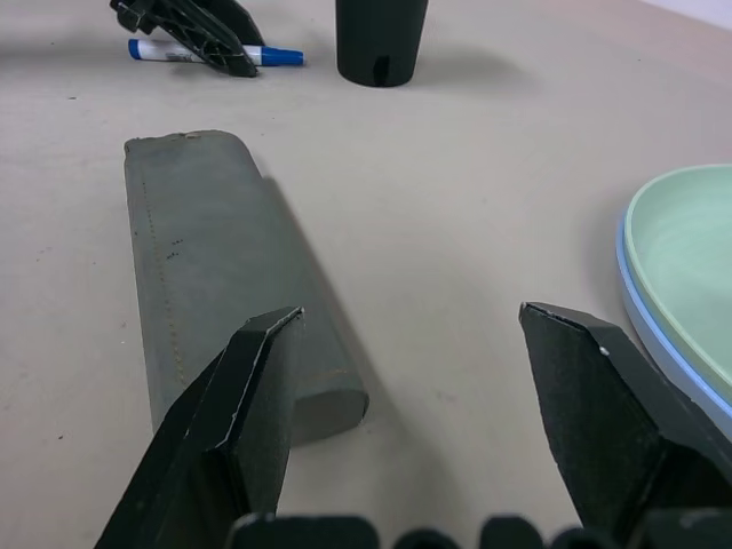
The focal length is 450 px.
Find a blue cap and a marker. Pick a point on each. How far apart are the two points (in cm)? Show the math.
Blue cap: at (272, 56), depth: about 28.9 cm
Marker: at (149, 50), depth: about 28.1 cm
Offset across the image: about 7.7 cm
Depth offset = 28.9 - 28.1 = 0.8 cm
Total distance = sqrt(offset across the image^2 + depth offset^2) = sqrt(7.7^2 + 0.8^2) = 7.7 cm
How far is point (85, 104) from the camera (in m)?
0.243
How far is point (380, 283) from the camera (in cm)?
16.8
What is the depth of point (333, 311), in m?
0.156
